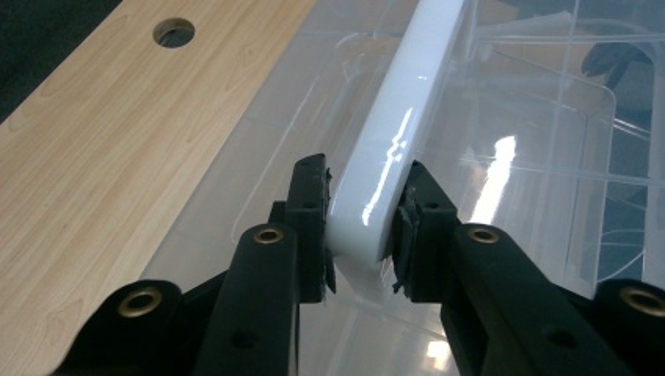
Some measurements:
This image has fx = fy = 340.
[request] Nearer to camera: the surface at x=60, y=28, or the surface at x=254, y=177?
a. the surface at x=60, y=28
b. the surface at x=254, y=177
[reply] b
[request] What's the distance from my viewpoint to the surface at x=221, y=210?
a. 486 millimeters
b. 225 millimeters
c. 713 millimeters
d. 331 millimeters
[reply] d
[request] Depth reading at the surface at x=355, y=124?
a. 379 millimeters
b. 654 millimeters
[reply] a
